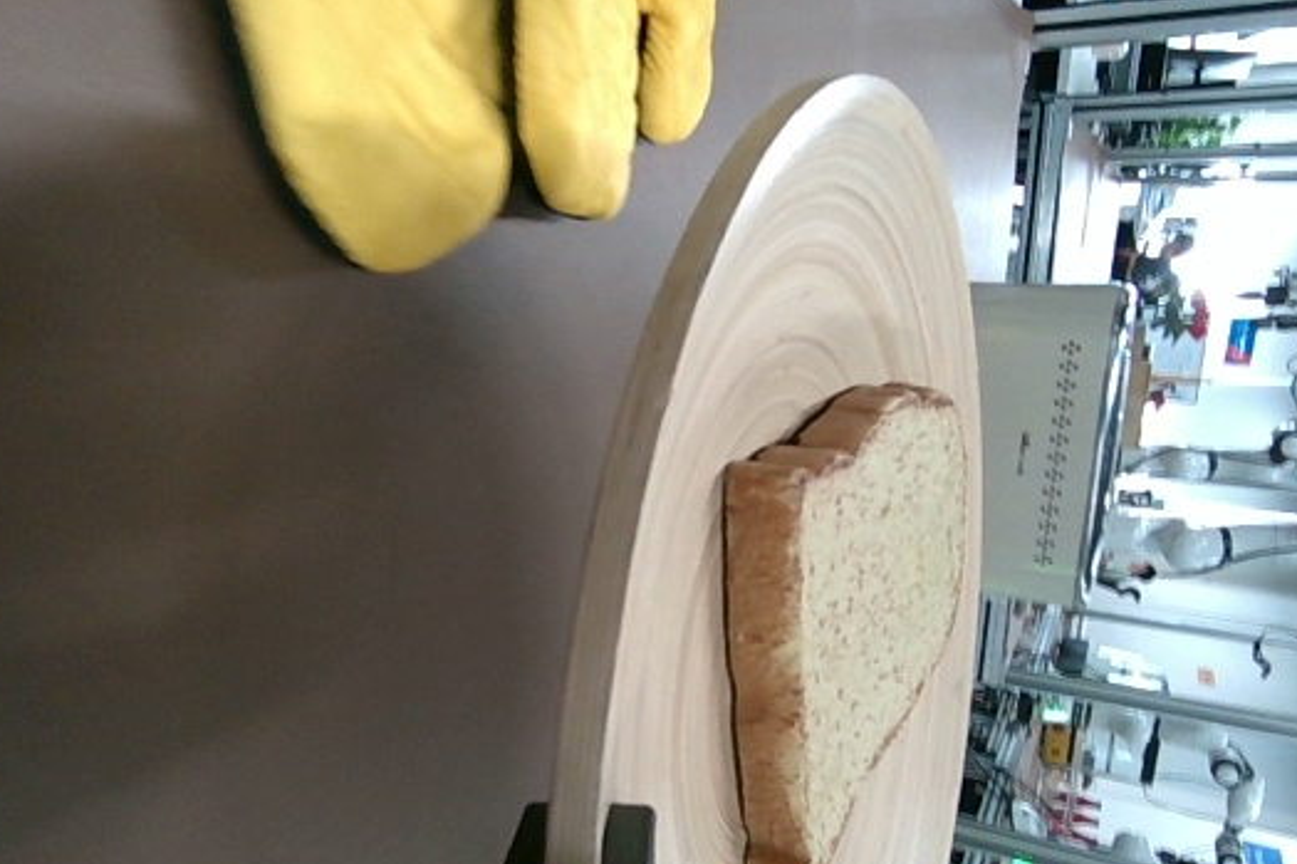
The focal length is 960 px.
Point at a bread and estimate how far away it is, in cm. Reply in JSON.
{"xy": [842, 518], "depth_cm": 22.8}
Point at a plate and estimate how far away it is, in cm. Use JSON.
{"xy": [815, 283], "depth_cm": 23.0}
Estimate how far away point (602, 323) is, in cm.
37.8
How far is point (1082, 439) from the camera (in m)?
0.693
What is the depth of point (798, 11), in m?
0.520
